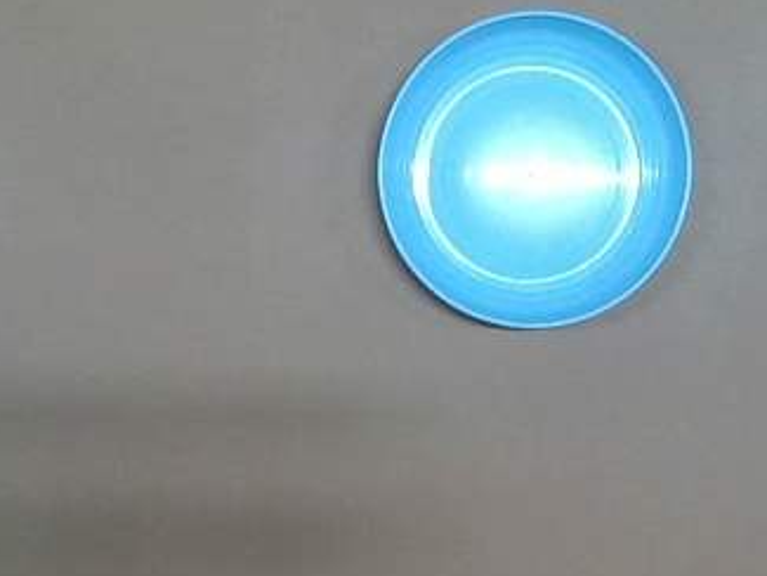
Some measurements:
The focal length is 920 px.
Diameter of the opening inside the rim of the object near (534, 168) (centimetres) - 18.5 cm
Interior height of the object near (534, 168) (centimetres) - 1.8 cm
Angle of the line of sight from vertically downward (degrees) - 2°
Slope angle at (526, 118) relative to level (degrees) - 1°
